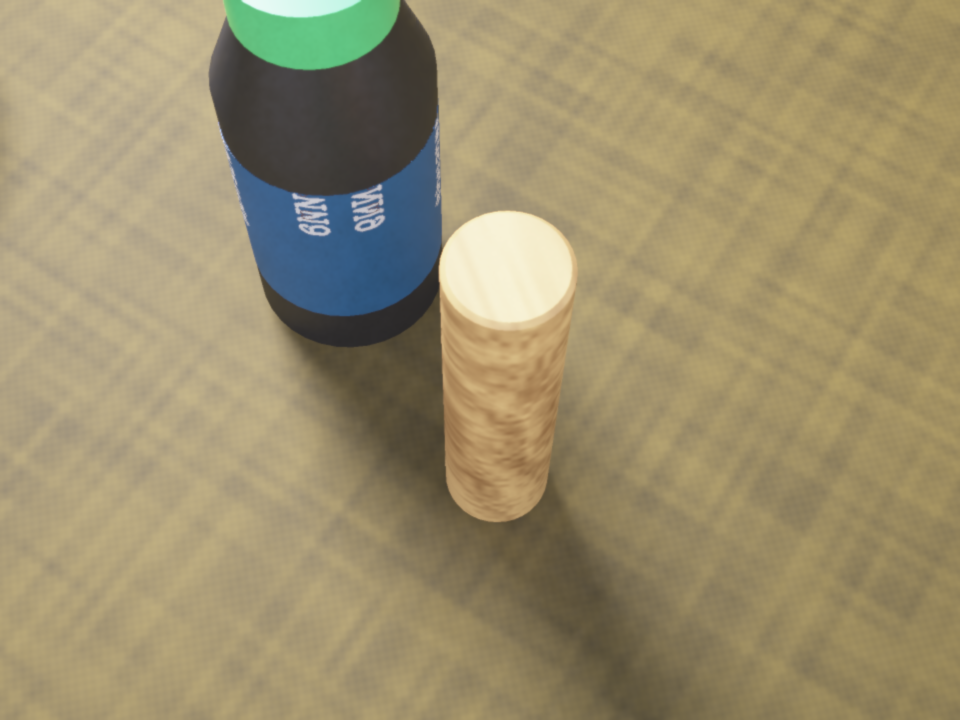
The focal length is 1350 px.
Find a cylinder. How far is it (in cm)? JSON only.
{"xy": [503, 358], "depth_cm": 21.6}
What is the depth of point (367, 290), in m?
0.282
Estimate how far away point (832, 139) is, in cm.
33.0
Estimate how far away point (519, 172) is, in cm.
32.5
